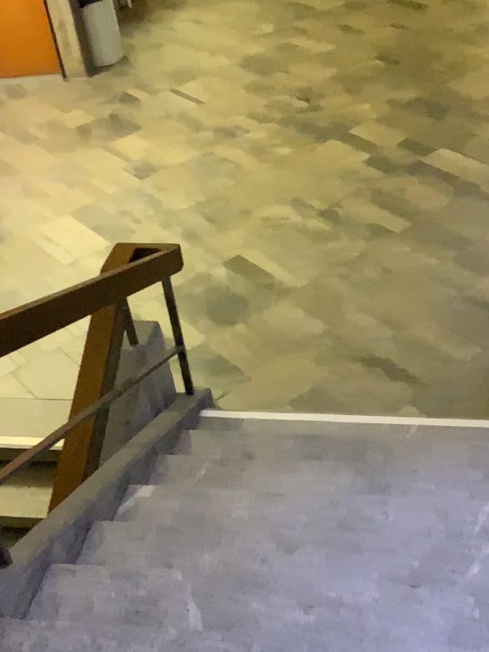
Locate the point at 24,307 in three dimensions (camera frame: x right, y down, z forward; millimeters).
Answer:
(-695, -58, 3106)

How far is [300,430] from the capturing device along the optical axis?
14.7 ft

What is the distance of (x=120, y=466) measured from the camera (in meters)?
3.95

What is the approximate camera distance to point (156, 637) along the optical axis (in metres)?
2.74

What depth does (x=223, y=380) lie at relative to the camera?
4.89m

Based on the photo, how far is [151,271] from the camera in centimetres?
385

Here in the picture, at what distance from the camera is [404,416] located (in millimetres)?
4638

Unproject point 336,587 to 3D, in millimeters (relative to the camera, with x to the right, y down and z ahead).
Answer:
(288, 820, 2992)

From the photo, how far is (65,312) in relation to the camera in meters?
3.22

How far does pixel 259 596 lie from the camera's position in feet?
9.70

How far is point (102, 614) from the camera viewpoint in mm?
2878
